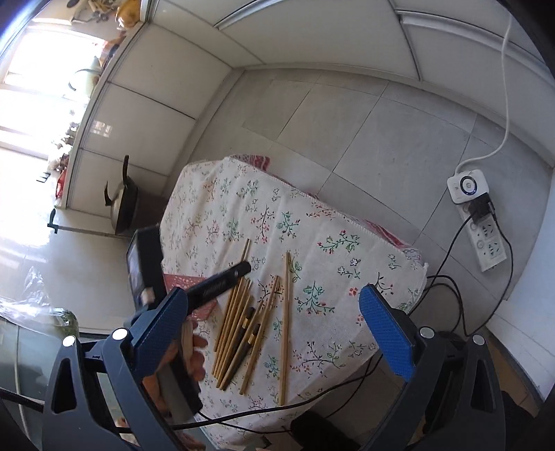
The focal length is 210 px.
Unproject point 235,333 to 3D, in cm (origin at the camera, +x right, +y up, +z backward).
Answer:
(-6.6, -17.7, -33.1)

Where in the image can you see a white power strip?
(485,236)

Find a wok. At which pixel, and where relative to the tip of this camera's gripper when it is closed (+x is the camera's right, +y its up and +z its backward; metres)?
(121, 204), offset (-0.758, 0.159, -0.733)

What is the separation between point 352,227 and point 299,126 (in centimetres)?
56.4

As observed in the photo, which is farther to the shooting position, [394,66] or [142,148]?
[142,148]

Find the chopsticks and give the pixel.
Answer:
(242, 326)

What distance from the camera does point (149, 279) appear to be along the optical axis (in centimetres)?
17.4

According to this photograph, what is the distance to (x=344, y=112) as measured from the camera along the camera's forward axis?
57.2cm

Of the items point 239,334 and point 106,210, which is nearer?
point 239,334

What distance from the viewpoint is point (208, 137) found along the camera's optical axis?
1.15 m

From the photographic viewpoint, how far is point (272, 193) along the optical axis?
339mm

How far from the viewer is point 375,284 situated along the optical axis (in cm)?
20.9

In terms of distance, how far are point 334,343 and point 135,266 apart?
9.38 inches

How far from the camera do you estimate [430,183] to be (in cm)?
38.5

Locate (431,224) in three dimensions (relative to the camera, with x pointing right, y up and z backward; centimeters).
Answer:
(34.6, 1.1, -37.5)

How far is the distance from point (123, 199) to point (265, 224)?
0.92 meters

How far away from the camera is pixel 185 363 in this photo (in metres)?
0.18

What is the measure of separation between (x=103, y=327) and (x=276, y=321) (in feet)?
2.08

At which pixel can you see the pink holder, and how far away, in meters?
[184,279], 0.382 meters

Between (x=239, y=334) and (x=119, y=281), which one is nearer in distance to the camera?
(x=239, y=334)

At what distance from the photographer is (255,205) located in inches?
14.12
